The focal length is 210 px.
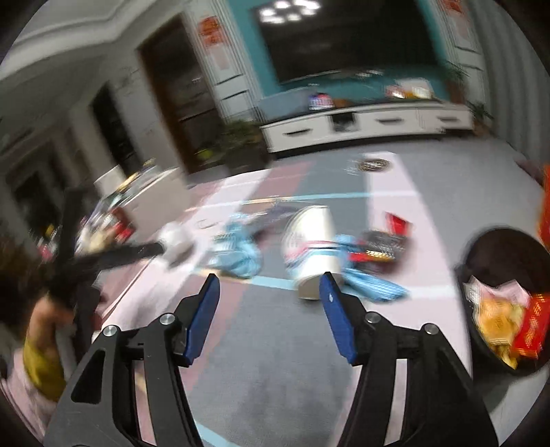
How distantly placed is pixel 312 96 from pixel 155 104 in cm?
208.1

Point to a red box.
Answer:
(531, 327)

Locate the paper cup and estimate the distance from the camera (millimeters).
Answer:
(313, 248), 213 millimeters

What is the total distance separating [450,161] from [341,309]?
1670 millimetres

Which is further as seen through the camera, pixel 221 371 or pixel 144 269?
pixel 144 269

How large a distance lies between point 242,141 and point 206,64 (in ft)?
3.375

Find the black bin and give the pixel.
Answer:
(505, 254)

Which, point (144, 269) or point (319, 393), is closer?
point (319, 393)

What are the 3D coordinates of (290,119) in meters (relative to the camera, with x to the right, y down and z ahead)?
(0.161, -0.913, 1.696)

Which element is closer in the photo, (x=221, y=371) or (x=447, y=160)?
(x=221, y=371)

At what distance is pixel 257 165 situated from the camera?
183.7 cm

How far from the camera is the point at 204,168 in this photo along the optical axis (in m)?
2.896

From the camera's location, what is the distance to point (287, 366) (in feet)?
0.566

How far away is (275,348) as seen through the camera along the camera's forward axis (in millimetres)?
193

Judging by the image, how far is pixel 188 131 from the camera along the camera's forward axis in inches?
110.26

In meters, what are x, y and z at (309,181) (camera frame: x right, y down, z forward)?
(0.083, -0.095, 0.470)

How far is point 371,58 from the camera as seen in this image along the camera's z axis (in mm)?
1314

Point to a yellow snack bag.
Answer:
(495, 316)

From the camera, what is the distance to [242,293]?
0.270 meters

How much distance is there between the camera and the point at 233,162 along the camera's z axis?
6.177 feet

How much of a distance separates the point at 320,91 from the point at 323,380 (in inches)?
83.50
